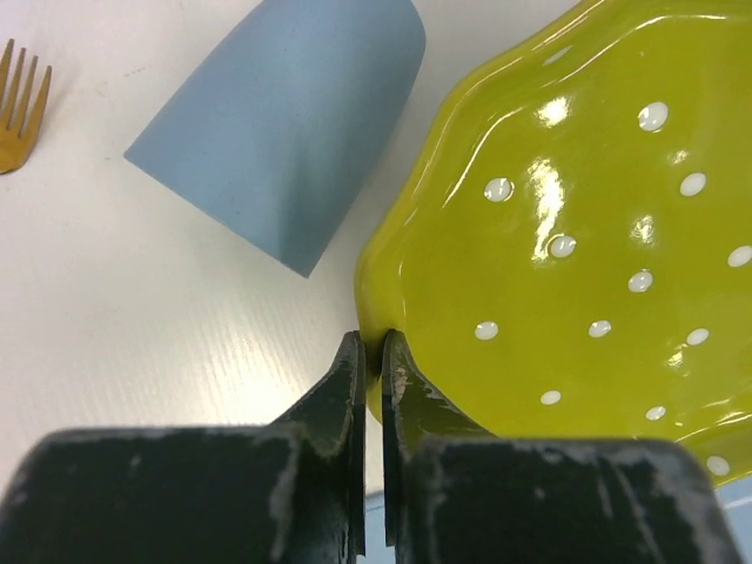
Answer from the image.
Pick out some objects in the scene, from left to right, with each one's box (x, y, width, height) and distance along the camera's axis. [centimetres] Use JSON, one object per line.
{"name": "gold fork", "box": [0, 39, 52, 135], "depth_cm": 19.9}
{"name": "blue-gray cup", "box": [126, 0, 299, 276], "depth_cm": 14.7}

